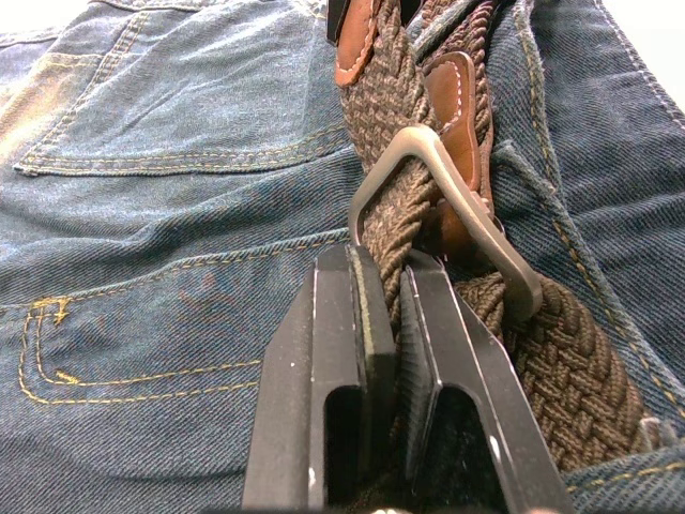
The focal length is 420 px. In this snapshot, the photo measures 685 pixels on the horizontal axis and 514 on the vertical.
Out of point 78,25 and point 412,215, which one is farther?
point 78,25

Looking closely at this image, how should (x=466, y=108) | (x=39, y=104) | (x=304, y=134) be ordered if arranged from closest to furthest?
1. (x=466, y=108)
2. (x=304, y=134)
3. (x=39, y=104)

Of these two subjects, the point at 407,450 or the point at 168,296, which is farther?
the point at 168,296

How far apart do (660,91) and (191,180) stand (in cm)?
19.2

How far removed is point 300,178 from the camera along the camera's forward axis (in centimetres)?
16.2

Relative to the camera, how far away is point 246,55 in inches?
9.28

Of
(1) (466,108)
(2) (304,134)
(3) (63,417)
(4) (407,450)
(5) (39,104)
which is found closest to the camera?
(4) (407,450)

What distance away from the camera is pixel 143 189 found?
0.19 meters

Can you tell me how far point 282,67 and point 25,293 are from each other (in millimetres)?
161

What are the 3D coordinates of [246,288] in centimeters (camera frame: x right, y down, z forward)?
(-3.3, 1.1, 14.2)

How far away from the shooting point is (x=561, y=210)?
11.7 centimetres

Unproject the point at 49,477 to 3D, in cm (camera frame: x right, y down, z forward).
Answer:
(-9.1, 6.8, 12.7)

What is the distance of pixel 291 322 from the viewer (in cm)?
6.5

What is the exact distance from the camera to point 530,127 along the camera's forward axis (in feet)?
0.43

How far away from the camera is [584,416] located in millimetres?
72

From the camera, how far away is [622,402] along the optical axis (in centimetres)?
7.1

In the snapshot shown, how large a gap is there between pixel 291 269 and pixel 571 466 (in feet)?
0.32

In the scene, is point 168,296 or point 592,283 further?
point 168,296

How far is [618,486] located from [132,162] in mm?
223

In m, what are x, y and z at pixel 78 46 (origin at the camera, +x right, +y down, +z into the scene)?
(-0.189, -0.151, 0.291)

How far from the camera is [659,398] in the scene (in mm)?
94

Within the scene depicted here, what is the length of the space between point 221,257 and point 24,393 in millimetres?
83

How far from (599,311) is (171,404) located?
126 millimetres
